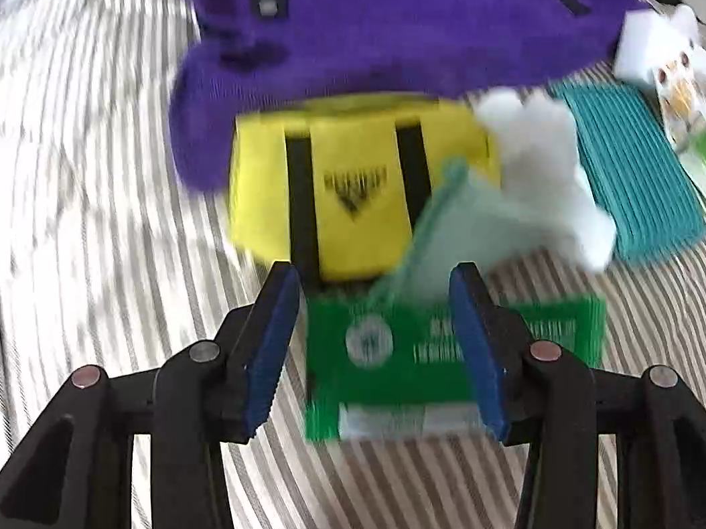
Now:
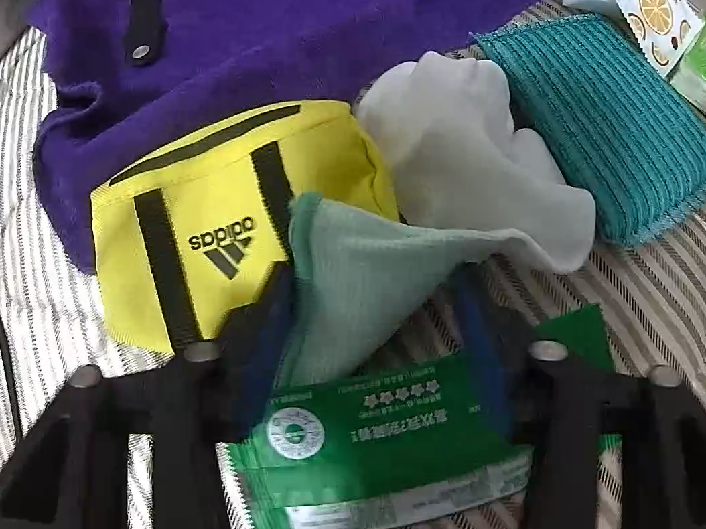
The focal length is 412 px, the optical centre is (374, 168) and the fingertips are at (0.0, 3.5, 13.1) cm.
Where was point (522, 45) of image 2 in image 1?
[584, 100]
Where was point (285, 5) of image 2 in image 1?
[400, 8]
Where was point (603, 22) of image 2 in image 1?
[639, 97]
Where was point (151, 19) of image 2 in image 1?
out of view
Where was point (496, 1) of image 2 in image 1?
[568, 59]
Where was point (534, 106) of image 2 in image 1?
[584, 146]
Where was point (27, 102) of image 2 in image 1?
[125, 15]
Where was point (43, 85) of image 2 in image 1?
[144, 4]
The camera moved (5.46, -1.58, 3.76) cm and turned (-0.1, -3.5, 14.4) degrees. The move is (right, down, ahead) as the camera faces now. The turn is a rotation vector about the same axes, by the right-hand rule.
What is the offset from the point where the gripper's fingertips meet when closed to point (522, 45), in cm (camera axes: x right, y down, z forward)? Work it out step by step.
In image 1: (584, 100)
Lens distortion: too large to triangulate
Depth ≈ 17.3 cm
Right of the camera ≈ 6.8 cm
Down from the camera ≈ -5.6 cm
Offset = (right, down, depth) − fingertips = (6.8, -5.6, 17.3) − (0.0, 3.5, 13.1) = (6.8, -9.1, 4.2) cm
Would the fingertips close on that exact spot? no
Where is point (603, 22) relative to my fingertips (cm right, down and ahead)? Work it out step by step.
In image 1: (639, 97)
Lens distortion: too large to triangulate
Depth ≈ 19.1 cm
Right of the camera ≈ 12.7 cm
Down from the camera ≈ -8.1 cm
Offset = (right, down, depth) − fingertips = (12.7, -8.1, 19.1) − (0.0, 3.5, 13.1) = (12.7, -11.6, 6.0) cm
Would the fingertips close on that exact spot? no
